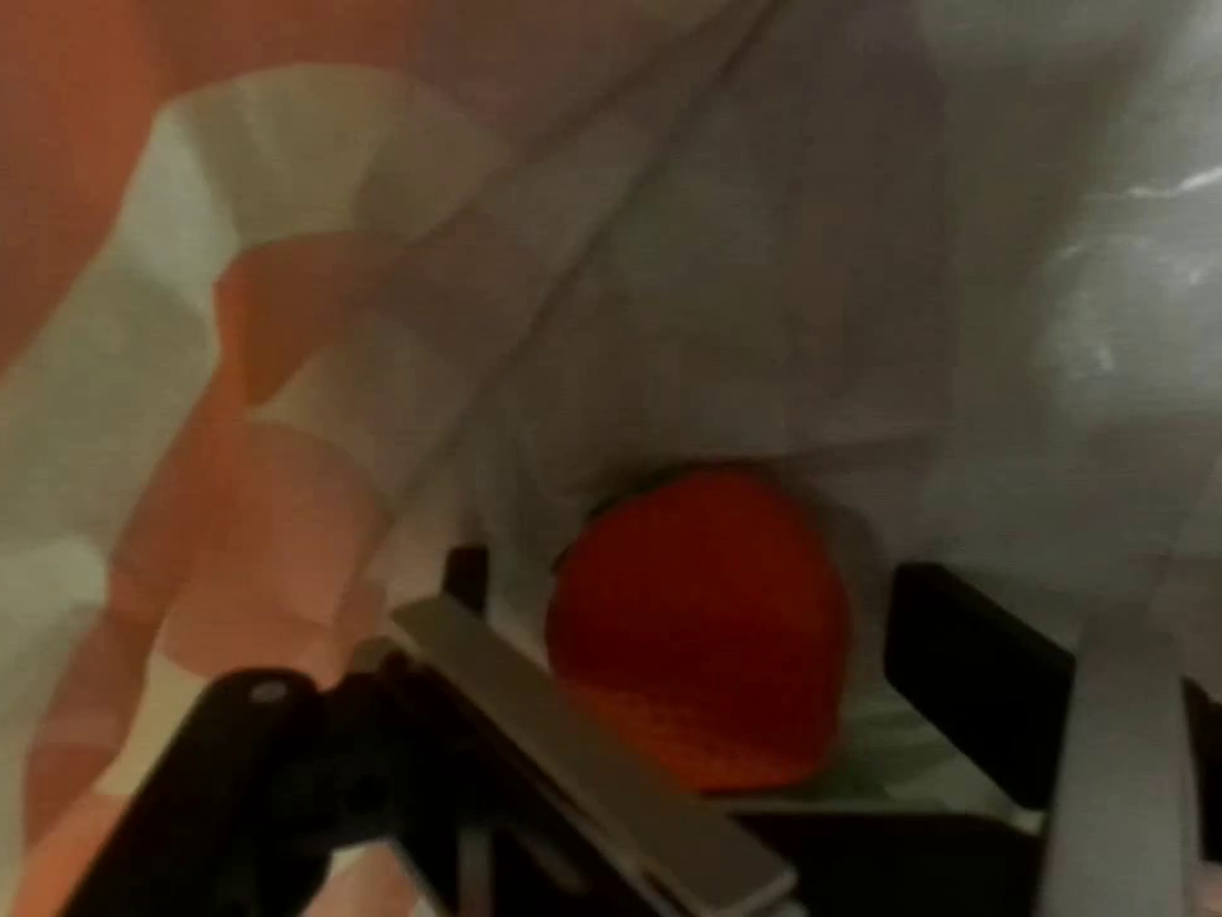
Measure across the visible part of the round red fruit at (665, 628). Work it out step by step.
Real span ≈ 4.6 cm
Edges: (545, 628), (852, 628)
Span in the image = 852 - 545 = 307 px
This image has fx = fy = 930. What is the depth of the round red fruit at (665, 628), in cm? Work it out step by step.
Distance = focal length × real span / span in the image = 930 × 4.6 / 307 = 13.9 cm
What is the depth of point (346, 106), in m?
0.132
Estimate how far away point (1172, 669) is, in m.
0.122
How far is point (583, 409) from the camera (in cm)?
15.3
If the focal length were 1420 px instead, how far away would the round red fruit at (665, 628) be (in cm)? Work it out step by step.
Distance = focal length × real span / span in the image = 1420 × 4.6 / 307 = 21.3 cm
